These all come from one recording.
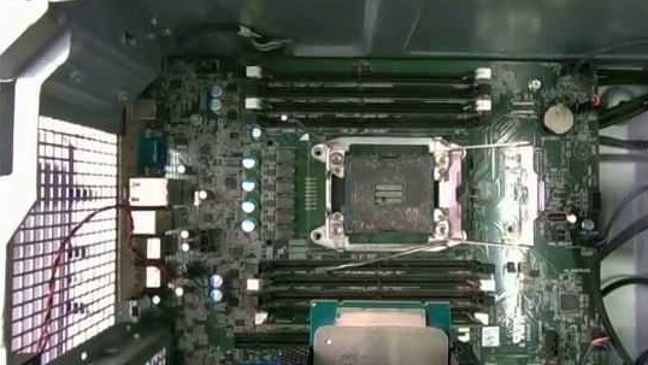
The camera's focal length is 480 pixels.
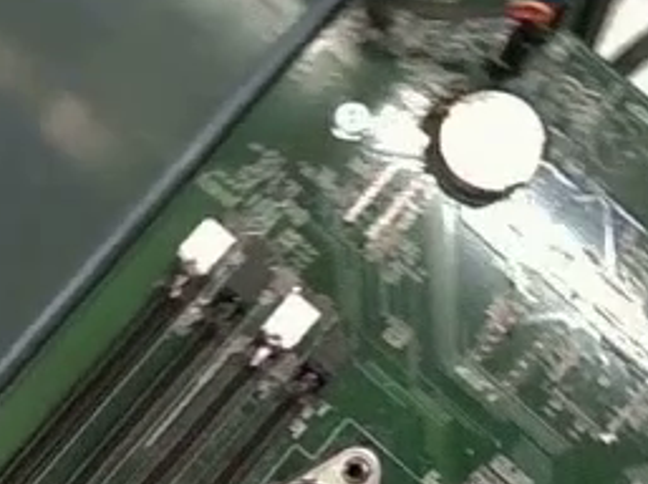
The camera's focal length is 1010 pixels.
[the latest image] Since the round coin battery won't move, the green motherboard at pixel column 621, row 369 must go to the left in the image to meet it.
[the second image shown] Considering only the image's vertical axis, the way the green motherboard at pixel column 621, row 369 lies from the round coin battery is down.
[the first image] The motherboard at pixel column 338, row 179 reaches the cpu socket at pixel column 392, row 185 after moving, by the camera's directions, 36 millimeters to the right, 4 millimeters down and 0 millimeters forward.
